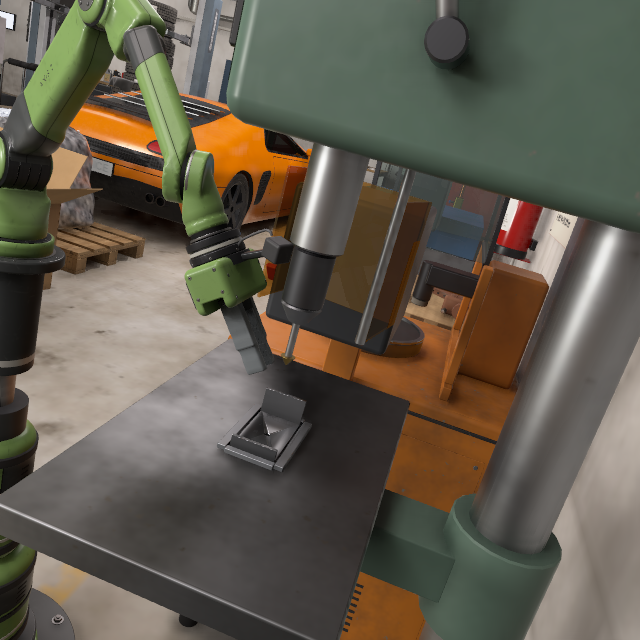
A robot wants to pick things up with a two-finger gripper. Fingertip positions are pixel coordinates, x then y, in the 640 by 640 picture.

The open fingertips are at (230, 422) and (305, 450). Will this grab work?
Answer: Yes

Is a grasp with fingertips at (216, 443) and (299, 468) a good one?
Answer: No

